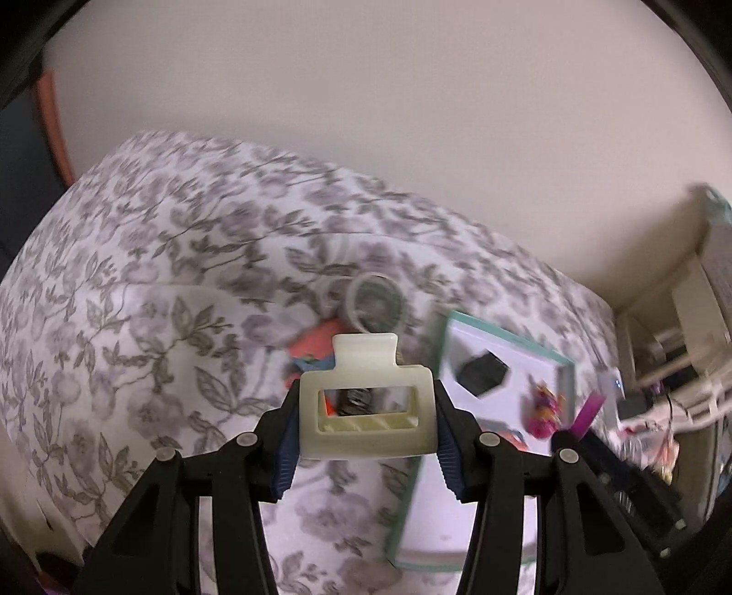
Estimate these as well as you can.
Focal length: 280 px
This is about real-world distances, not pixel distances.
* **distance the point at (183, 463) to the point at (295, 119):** 53.1cm
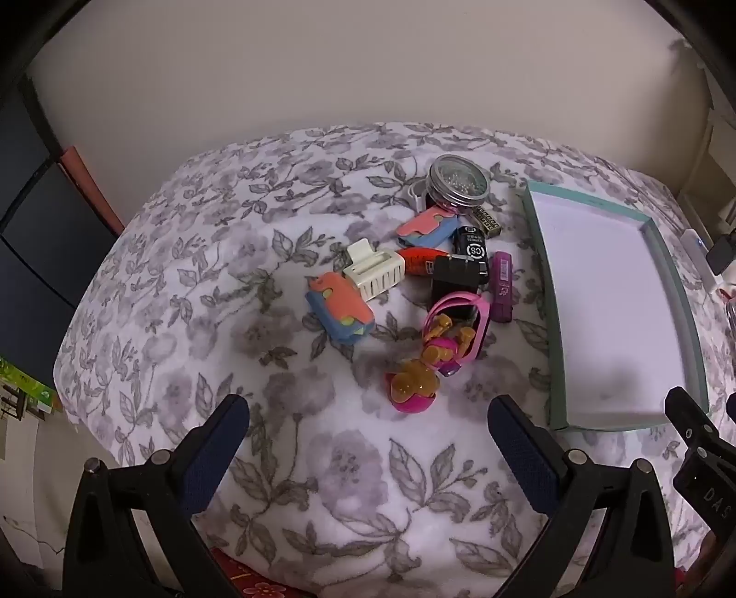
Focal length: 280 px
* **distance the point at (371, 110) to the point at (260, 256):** 39.8cm
